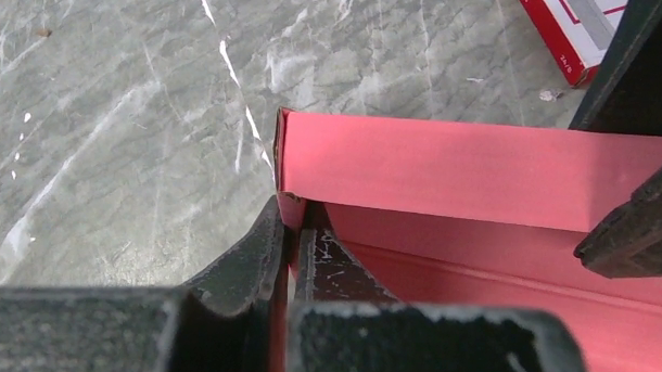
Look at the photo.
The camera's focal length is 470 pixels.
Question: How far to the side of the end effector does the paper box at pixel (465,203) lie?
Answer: right 1.5 inches

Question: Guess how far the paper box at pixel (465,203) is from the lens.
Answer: approx. 4.1 inches

